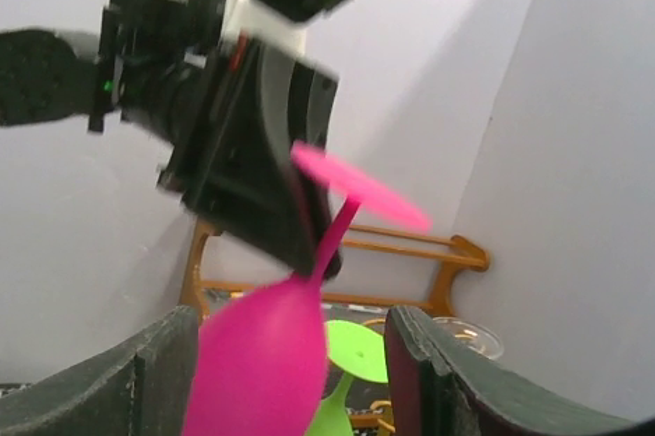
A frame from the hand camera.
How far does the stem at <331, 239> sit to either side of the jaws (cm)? For the stem at <331, 239>: 1.4 cm right.
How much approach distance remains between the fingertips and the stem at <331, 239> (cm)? Something like 8.9 cm.
